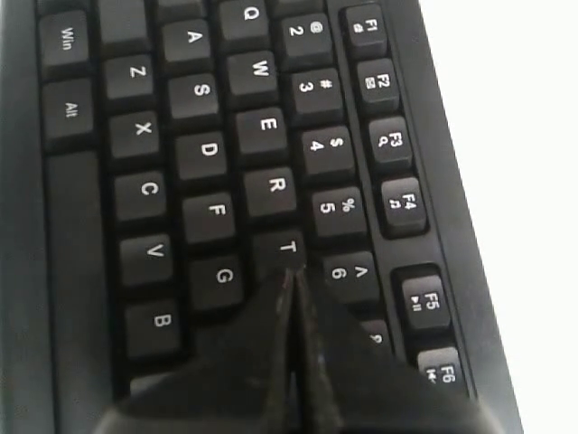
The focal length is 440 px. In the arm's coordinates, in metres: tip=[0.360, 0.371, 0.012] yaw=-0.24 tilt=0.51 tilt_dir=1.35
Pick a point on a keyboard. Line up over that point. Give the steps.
Keyboard: pixel (197, 146)
Spot straight below the gripper: (293, 321)
Offset right in the image ≈ -0.031 m
Offset up in the image ≈ 0.051 m
Image right, in the arm's axes = (cos(yaw), sin(yaw)) = (cos(-0.24), sin(-0.24)) = (0.971, -0.238)
Image up, in the arm's axes = (-sin(yaw), cos(yaw)) = (0.238, 0.971)
Move = offset right × image right + offset up × image up = -0.031 × (0.971, -0.238) + 0.051 × (0.238, 0.971) = (-0.018, 0.057) m
New position = tip + move = (0.360, 0.371) + (-0.018, 0.057) = (0.342, 0.428) m
Distance to move = √((-0.018)² + 0.057²) = 0.060 m
Lined up to begin with (within 0.02 m)? 0.060 ≥ 0.02, so no
